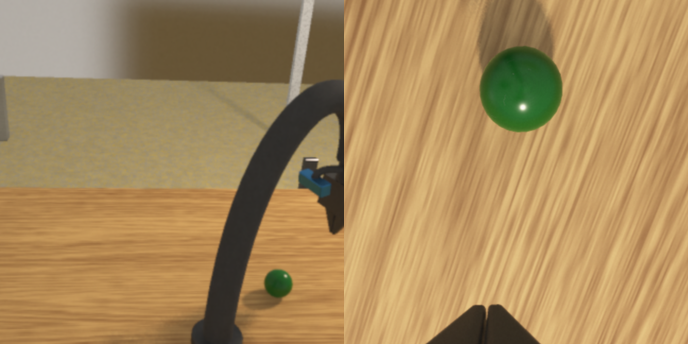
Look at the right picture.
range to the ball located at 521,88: 0.18 meters
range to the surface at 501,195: 0.25 meters
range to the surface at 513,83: 0.18 meters
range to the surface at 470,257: 0.25 meters
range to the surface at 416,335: 0.26 meters
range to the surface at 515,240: 0.25 meters
